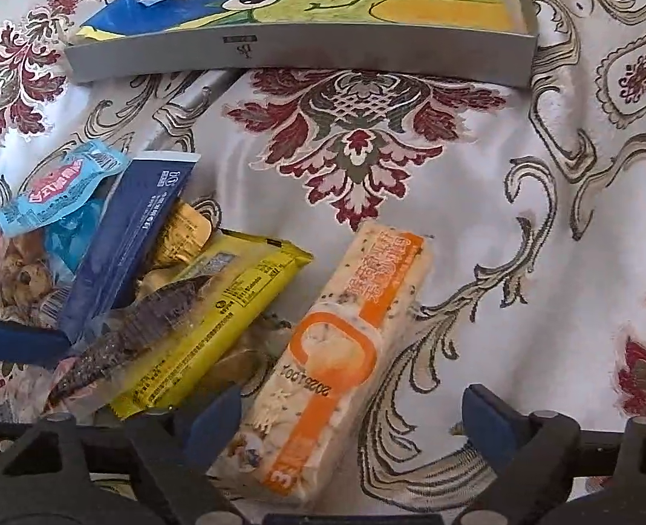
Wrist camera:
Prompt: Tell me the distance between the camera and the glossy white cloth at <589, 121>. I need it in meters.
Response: around 0.217m

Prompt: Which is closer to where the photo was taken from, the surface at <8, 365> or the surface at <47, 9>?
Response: the surface at <8, 365>

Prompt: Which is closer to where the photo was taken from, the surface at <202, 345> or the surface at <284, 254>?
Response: the surface at <202, 345>

